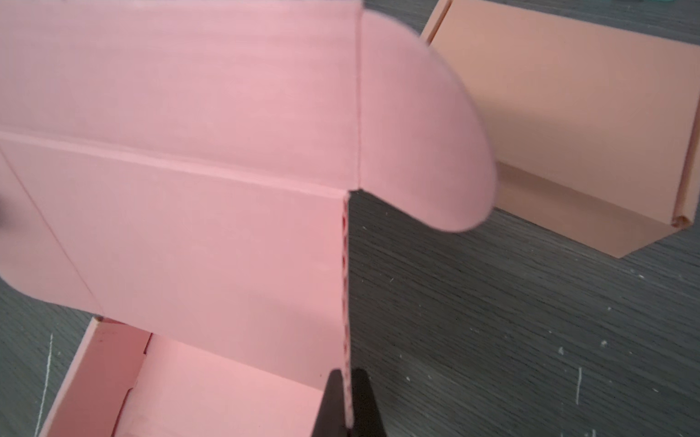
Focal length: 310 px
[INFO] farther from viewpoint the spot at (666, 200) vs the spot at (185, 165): The spot at (666, 200).
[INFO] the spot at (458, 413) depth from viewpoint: 16.5cm.
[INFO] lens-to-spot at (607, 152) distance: 15.2cm.
